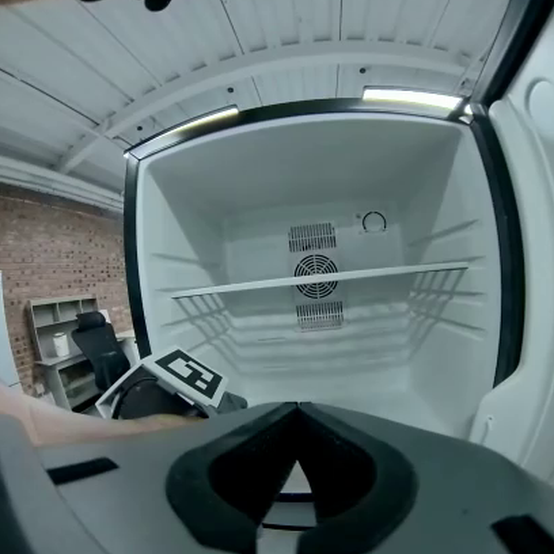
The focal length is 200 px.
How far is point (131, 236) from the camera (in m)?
0.179
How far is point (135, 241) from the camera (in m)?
0.180
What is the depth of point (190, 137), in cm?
16.4
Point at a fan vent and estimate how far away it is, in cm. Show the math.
Pixel: (315, 317)
Edges: (298, 318), (343, 314)
Size in pixels = √((343 − 298)² + (318 − 314)²) = 45 px
True size ≈ 8.6 cm
Depth = focal length × true size / size in pixels = 200 × 8.6 / 45 = 38.2 cm
